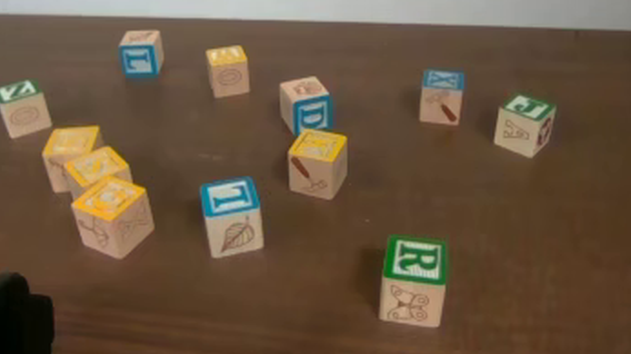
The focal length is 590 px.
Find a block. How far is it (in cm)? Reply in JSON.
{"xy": [415, 269], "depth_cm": 28.4}
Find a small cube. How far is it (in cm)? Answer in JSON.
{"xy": [524, 122], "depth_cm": 40.6}
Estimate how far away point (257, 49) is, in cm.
56.6
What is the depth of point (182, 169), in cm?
40.6
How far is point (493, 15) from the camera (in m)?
0.607
